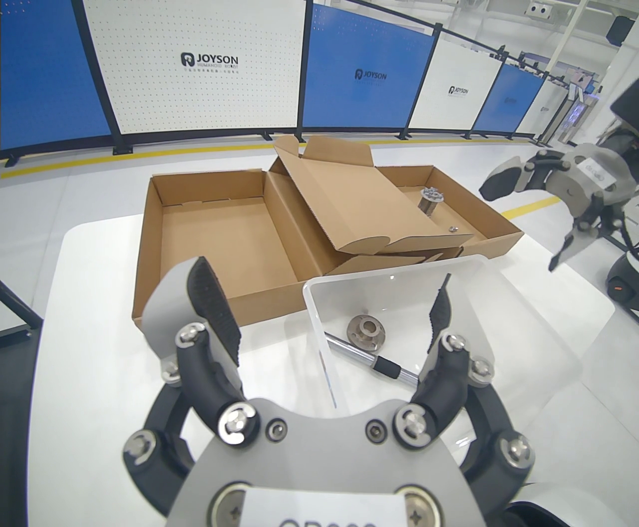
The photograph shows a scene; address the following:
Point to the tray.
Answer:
(320, 319)

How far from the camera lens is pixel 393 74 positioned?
2.040 m

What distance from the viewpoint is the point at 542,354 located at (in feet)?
0.966

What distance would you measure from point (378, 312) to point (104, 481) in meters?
0.390

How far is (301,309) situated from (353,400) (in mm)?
143

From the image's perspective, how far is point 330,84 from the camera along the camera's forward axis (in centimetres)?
190.2

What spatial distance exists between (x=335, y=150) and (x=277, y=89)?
5.445 feet

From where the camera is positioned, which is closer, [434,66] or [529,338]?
[529,338]

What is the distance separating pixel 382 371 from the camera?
314mm

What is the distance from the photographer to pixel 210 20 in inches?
51.58

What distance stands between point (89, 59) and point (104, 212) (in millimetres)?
883

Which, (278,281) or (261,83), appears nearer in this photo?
(278,281)

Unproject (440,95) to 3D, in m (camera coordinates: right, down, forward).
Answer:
(1.334, -1.830, 2.457)

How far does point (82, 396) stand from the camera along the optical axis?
264 millimetres

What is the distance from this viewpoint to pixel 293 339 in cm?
34.3

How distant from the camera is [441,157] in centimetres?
259.6

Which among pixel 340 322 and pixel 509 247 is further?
pixel 509 247

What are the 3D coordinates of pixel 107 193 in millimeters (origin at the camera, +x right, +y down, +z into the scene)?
(-1300, -449, 1426)
